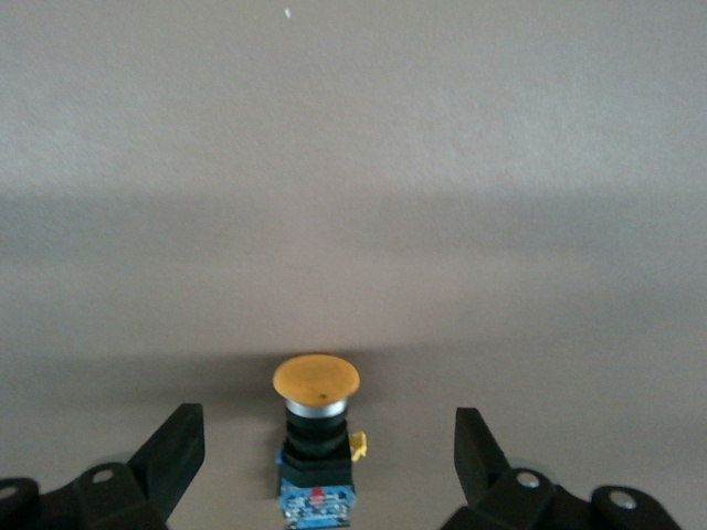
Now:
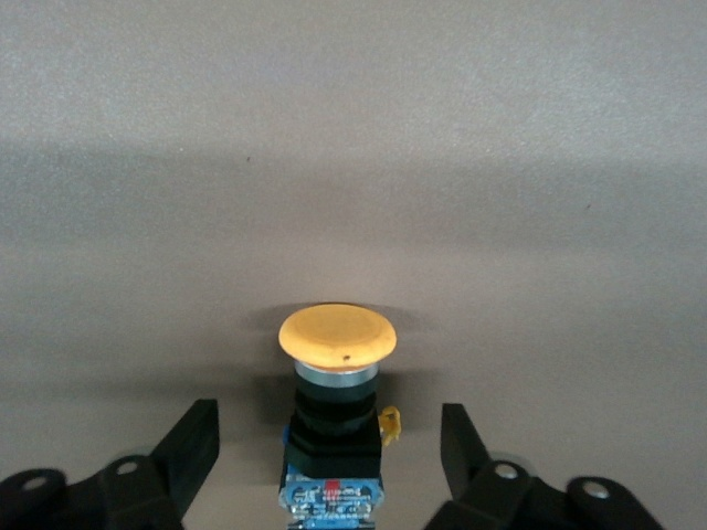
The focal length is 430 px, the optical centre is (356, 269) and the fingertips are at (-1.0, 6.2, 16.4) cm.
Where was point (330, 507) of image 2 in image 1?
[316, 510]
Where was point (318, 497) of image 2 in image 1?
[306, 502]
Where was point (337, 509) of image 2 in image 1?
[321, 511]
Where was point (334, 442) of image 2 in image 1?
[317, 459]
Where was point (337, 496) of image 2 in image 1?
[320, 501]
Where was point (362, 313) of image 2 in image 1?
[335, 361]
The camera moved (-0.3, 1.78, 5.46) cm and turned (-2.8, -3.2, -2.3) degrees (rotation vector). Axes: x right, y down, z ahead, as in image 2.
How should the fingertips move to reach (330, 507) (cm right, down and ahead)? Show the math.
Match in image 1: (316, 510)
Lens distortion: small
Without the rotation = (316, 510) rotated by (2.8, 3.2, 2.3) degrees = (332, 481)
Shift in y = 481 - 507 = -26 px
Pixels from centre = 481 - 269 = 212 px
Depth = (focal length * move down - pixels from centre * move ahead) / shift = (430 * 1.78 - 212 * 5.46) / (-26) = (765.4 - 1157.52) / (-26) = -392.12 / (-26) = 15.1 cm
Right of the camera = (x - centre x) * depth / focal length = (330 - 356) * 15.1 / 430 = -0.9 cm
Down from the camera = (y - centre y) * depth / focal length = (507 - 269) * 15.1 / 430 = 8.4 cm
Offset = (right, down, depth) - fingertips = (-0.9, 8.4, 15.1) - (-1.0, 6.2, 16.4) = (0.1, 2.2, -1.3) cm
Between the fingers? no
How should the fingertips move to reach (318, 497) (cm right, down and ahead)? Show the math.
Match in image 1: (306, 502)
Lens distortion: small
Without the rotation = (306, 502) rotated by (2.8, 3.2, 2.3) degrees = (323, 473)
Shift in y = 473 - 497 = -24 px
Pixels from centre = 473 - 269 = 204 px
Depth = (focal length * move down - pixels from centre * move ahead) / shift = (430 * 1.78 - 204 * 5.46) / (-24) = (765.4 - 1113.84) / (-24) = -348.44 / (-24) = 14.5 cm
Right of the camera = (x - centre x) * depth / focal length = (318 - 356) * 14.5 / 430 = -1.3 cm
Down from the camera = (y - centre y) * depth / focal length = (497 - 269) * 14.5 / 430 = 7.7 cm
Offset = (right, down, depth) - fingertips = (-1.3, 7.7, 14.5) - (-1.0, 6.2, 16.4) = (-0.3, 1.5, -1.9) cm
Between the fingers? maybe
